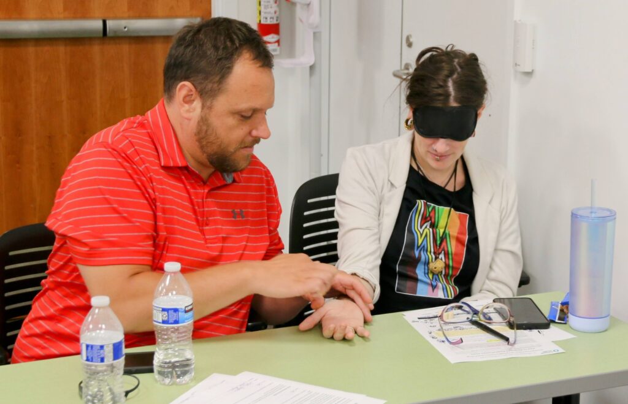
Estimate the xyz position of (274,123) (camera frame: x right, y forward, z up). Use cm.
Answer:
(-22, 404, 43)

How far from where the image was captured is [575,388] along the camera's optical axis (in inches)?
60.7

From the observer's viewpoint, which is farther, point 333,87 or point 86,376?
point 333,87

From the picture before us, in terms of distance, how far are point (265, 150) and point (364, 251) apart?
204 centimetres

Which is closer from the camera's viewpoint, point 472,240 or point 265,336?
point 265,336

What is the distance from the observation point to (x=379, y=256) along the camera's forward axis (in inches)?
84.2

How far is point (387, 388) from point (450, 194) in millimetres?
892

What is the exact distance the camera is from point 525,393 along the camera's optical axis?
1.50 meters

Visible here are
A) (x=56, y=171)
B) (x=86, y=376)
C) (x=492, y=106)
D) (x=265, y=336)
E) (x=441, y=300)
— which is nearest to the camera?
(x=86, y=376)

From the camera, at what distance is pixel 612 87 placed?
201 cm

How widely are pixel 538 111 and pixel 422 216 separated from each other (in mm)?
534

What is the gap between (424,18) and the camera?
3051 mm

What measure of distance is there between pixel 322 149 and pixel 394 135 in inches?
23.6

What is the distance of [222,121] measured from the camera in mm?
1738

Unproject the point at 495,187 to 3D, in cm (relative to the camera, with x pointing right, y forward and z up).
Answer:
(55, 225, 4)

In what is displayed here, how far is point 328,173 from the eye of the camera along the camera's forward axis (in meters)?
3.98

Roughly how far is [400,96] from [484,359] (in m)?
1.95

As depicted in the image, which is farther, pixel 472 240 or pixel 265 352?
pixel 472 240

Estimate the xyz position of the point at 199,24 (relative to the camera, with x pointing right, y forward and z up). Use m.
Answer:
(-0.28, 1.79, 0.43)

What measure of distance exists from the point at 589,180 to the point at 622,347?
0.60m

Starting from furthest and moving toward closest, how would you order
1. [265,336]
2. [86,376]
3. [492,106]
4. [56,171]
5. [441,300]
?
[56,171]
[492,106]
[441,300]
[265,336]
[86,376]

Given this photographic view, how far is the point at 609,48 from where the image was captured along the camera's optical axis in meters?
2.02

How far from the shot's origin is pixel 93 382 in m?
1.40
